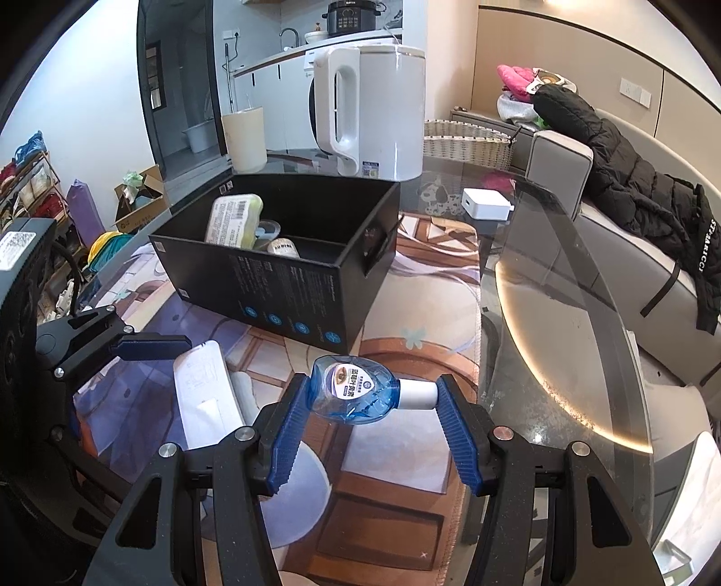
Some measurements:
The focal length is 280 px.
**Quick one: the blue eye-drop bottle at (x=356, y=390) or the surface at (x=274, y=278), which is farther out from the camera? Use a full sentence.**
Of the pair the surface at (x=274, y=278) and the blue eye-drop bottle at (x=356, y=390), the one farther out is the surface at (x=274, y=278).

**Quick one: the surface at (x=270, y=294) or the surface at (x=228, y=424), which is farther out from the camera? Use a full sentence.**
Of the pair the surface at (x=228, y=424) and the surface at (x=270, y=294), the one farther out is the surface at (x=270, y=294).

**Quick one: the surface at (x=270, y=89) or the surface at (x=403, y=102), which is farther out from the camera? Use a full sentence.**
Of the pair the surface at (x=403, y=102) and the surface at (x=270, y=89), the one farther out is the surface at (x=270, y=89).

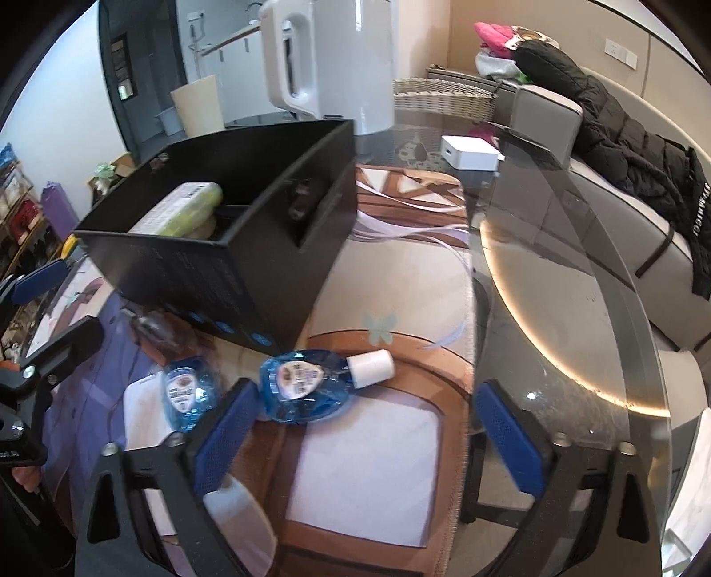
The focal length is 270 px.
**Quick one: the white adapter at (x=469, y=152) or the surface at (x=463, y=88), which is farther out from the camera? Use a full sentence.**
Of the pair the surface at (x=463, y=88) and the white adapter at (x=469, y=152), the one farther out is the surface at (x=463, y=88).

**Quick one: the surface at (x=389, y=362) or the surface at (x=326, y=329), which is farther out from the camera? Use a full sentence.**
Of the pair the surface at (x=326, y=329) and the surface at (x=389, y=362), the one farther out is the surface at (x=326, y=329).

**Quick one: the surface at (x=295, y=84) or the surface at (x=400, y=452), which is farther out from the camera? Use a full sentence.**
Of the pair the surface at (x=400, y=452) and the surface at (x=295, y=84), the one farther out is the surface at (x=295, y=84).

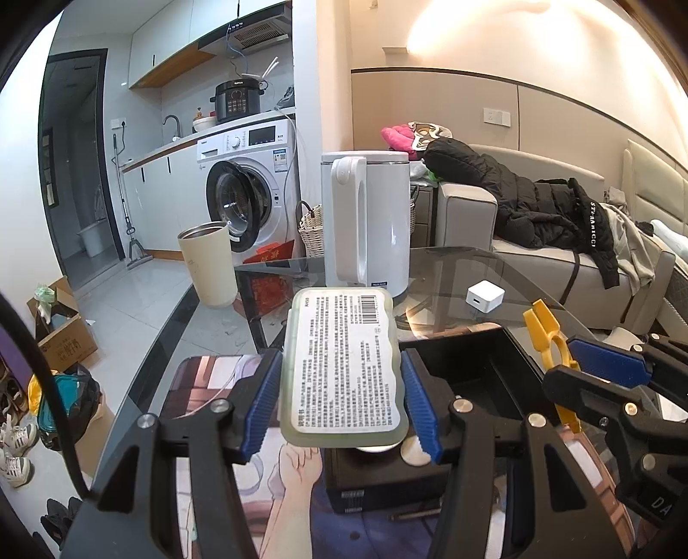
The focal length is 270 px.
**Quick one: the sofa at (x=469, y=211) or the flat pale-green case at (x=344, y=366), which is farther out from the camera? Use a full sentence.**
Of the pair the flat pale-green case at (x=344, y=366) and the sofa at (x=469, y=211), the one farther out is the sofa.

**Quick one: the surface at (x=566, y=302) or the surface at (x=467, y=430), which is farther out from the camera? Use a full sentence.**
Of the pair the surface at (x=467, y=430) and the surface at (x=566, y=302), the one farther out is the surface at (x=566, y=302).

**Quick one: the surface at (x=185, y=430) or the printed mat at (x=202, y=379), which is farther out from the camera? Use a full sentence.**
Of the pair the printed mat at (x=202, y=379) and the surface at (x=185, y=430), the one farther out is the printed mat at (x=202, y=379).

